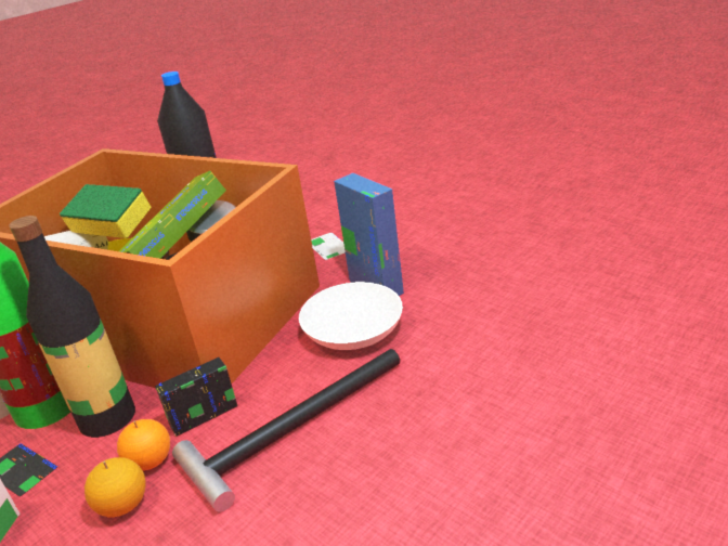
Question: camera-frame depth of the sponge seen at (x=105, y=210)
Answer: From the viewpoint of this photo, the sponge seen at (x=105, y=210) is 105.1 centimetres away.

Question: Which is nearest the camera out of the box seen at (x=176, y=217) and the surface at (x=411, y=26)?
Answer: The box seen at (x=176, y=217) and the surface at (x=411, y=26) differ in depth, and the closer of them is the box seen at (x=176, y=217).

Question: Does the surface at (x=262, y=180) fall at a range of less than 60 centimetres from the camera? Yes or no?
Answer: no

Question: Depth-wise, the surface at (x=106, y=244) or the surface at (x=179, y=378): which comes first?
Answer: Checking the surface at (x=106, y=244) against the surface at (x=179, y=378), the one with less depth is the surface at (x=179, y=378).

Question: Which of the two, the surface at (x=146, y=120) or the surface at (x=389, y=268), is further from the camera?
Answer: Out of the surface at (x=146, y=120) and the surface at (x=389, y=268), the one further from the camera is the surface at (x=146, y=120).

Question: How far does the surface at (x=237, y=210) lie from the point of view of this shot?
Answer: The surface at (x=237, y=210) lies at roughly 93.4 centimetres from the camera.

